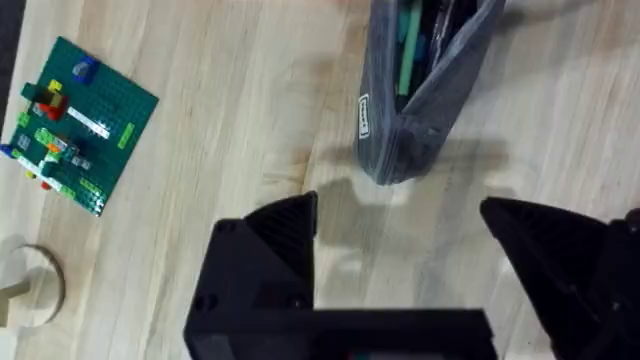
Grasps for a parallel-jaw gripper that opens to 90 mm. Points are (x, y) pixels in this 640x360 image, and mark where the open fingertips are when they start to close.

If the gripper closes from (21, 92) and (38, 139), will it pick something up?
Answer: No

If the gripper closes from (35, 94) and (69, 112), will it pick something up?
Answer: Yes

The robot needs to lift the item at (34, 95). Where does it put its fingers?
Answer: [[43, 78], [61, 125]]

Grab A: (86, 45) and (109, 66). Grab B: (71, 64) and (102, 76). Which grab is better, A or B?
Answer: B

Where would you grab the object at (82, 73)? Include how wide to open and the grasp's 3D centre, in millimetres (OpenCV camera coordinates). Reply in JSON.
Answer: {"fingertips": [[74, 63], [100, 78]], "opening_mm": 42, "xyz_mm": [-274, -135, 435]}

